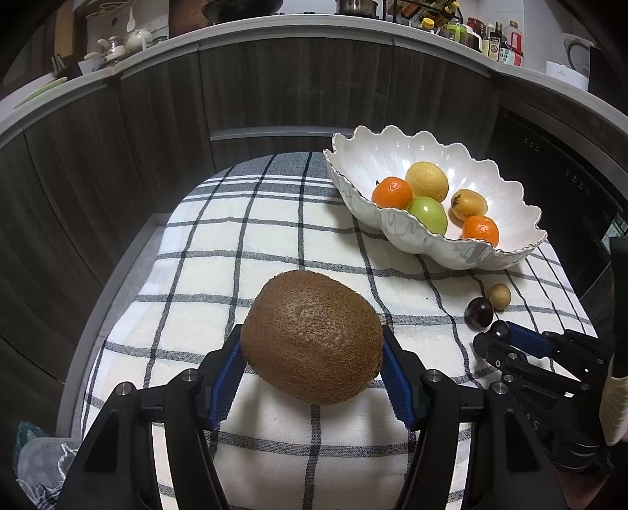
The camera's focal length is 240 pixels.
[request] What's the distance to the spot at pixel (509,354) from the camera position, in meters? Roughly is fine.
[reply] About 0.11 meters
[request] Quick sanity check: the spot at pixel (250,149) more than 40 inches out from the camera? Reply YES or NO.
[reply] NO
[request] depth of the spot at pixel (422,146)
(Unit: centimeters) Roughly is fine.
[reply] About 33 centimeters
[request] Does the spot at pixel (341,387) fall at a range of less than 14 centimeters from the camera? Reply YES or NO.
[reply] YES
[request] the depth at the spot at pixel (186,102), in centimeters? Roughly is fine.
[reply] About 59 centimeters
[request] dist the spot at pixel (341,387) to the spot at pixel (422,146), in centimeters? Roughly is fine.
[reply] About 38 centimeters
